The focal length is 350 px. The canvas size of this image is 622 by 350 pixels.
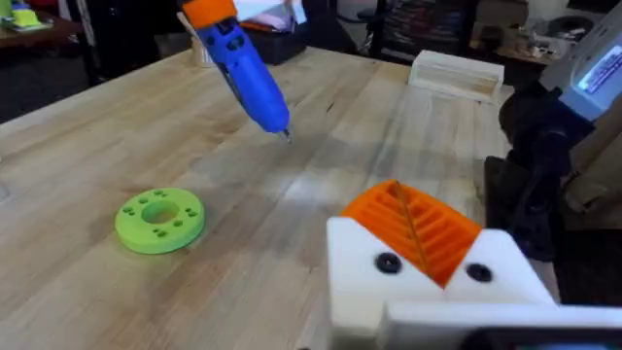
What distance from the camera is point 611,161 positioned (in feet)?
3.754

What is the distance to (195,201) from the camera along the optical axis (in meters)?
0.399

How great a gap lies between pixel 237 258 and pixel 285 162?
0.185 m

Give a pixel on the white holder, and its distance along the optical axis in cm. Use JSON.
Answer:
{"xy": [428, 286], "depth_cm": 10.5}

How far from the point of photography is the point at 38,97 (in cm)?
251.1

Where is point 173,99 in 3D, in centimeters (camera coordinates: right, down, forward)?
(-24.7, -14.4, 64.8)

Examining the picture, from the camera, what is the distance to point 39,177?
0.445 metres

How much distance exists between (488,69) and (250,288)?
725 mm

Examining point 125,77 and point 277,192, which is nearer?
point 277,192

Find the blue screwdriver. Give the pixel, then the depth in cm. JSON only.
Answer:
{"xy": [244, 68], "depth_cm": 34.4}

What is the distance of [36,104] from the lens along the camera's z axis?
7.963 feet

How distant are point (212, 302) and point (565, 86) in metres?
0.403

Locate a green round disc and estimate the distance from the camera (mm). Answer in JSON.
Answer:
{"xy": [160, 216], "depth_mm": 395}

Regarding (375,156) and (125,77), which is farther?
(125,77)

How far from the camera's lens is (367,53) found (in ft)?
6.097

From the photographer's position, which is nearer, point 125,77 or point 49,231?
point 49,231

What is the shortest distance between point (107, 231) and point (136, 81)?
1.397 ft

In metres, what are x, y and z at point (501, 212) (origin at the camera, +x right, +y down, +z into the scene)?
(0.234, 0.041, 0.429)

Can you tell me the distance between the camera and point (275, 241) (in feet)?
1.265

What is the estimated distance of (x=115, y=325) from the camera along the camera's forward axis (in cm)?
29.6
